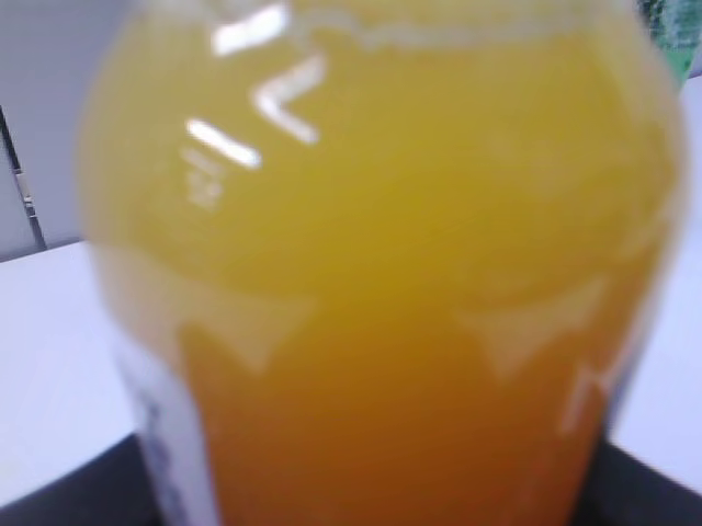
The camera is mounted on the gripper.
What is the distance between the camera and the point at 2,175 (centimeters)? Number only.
25.3
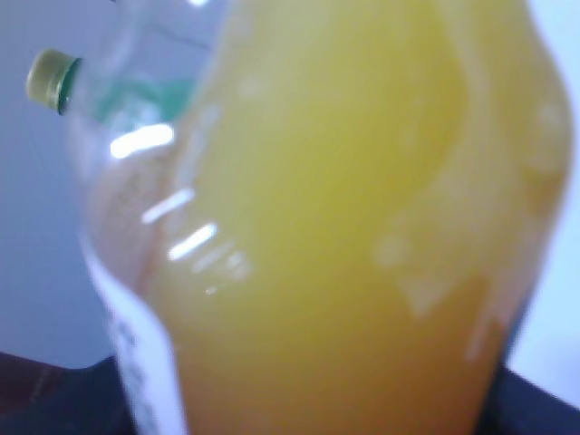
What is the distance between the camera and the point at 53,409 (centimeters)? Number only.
6.7
